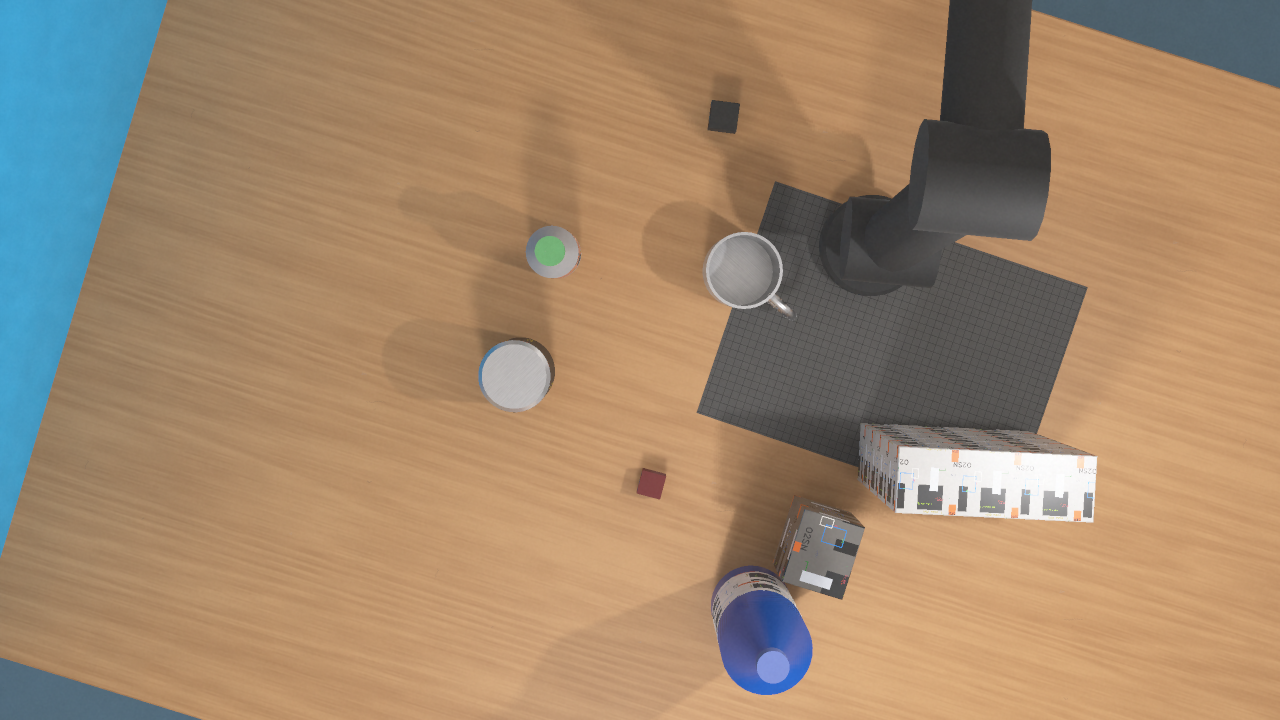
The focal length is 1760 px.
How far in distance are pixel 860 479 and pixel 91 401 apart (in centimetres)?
83.5

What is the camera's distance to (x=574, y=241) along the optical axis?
179.6 cm

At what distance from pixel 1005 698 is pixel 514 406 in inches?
24.82

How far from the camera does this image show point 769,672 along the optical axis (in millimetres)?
1608

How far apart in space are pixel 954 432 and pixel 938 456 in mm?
214

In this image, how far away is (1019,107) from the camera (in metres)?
1.31

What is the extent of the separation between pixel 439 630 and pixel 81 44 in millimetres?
715

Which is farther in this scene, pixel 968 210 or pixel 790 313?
pixel 790 313

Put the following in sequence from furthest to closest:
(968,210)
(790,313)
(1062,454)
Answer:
(790,313) → (1062,454) → (968,210)

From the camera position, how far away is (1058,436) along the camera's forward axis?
1911 millimetres

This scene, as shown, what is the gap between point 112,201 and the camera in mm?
1899

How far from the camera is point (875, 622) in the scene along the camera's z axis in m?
1.92

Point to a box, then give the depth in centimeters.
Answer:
(976, 473), 163.0 centimeters

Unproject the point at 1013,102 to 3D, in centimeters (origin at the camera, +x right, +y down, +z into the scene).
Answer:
(27.6, -19.0, 130.1)

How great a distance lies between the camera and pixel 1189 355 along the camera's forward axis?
1.91 metres

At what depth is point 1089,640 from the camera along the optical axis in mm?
1921

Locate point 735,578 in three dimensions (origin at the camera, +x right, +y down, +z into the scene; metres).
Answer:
(0.101, 0.231, 1.862)

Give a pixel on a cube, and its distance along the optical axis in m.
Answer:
[651,483], 1.887 m

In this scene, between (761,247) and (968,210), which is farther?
(761,247)
